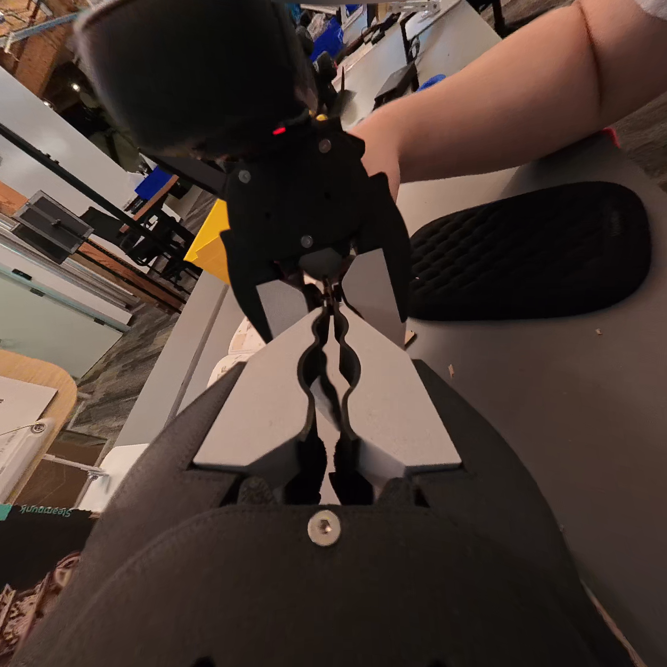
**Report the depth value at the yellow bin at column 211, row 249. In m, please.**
~0.473 m

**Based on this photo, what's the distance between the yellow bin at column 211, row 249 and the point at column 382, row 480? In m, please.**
~0.493 m

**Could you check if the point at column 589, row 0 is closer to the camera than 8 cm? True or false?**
false

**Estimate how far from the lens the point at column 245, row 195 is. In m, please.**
~0.136 m

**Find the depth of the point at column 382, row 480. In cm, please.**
~6.9 cm

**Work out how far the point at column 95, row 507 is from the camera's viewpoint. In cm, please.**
~41.2 cm

